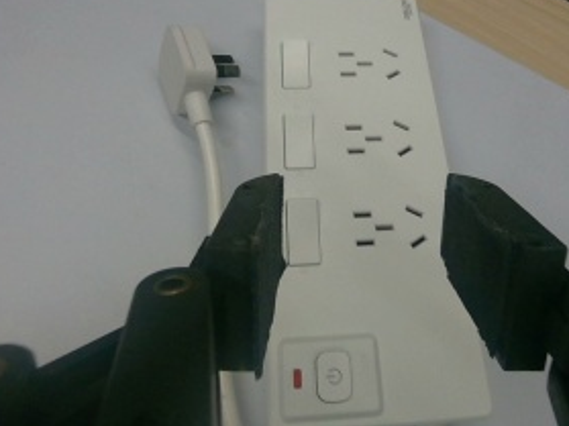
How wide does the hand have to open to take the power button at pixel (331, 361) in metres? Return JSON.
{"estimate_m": 0.012}
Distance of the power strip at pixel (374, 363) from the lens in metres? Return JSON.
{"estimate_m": 0.168}
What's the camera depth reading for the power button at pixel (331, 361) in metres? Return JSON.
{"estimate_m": 0.167}
